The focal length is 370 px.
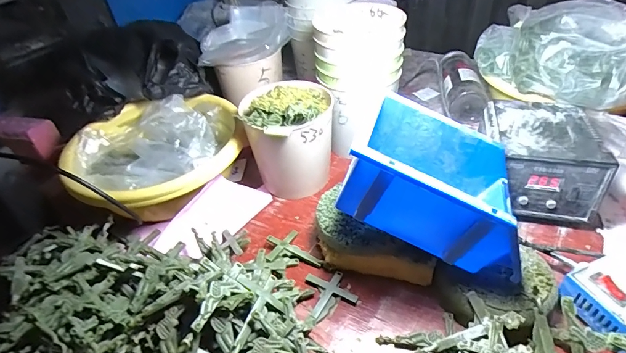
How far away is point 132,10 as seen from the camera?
0.726 m

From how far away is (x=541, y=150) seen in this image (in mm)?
386

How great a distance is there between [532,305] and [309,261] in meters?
0.214

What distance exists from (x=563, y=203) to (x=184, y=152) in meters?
0.448

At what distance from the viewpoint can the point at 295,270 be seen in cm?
40.8

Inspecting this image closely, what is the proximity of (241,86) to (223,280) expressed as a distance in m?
0.354

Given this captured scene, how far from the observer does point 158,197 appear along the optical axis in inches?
16.39

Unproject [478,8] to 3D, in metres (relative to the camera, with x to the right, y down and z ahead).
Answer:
(0.503, -0.510, 1.119)

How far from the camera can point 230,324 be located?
0.316m

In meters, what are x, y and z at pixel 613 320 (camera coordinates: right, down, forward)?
(0.246, 0.118, 0.302)

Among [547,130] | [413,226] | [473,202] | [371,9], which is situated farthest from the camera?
[371,9]

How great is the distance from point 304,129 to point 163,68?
276mm

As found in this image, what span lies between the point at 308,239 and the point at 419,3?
101.9 cm

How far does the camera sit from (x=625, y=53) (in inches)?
16.57

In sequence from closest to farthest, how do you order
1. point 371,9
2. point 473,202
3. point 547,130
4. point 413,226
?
point 473,202, point 413,226, point 547,130, point 371,9

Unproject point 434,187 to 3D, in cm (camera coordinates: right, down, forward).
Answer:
(9.5, 0.9, 28.9)

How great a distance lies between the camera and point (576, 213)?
402 millimetres

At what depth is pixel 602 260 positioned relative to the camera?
0.338 metres

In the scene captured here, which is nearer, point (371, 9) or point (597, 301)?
point (597, 301)

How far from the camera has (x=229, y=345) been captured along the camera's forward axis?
1.004ft

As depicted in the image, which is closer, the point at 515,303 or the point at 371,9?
the point at 515,303

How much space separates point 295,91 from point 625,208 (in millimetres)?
411

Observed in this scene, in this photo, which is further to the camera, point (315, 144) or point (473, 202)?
point (315, 144)
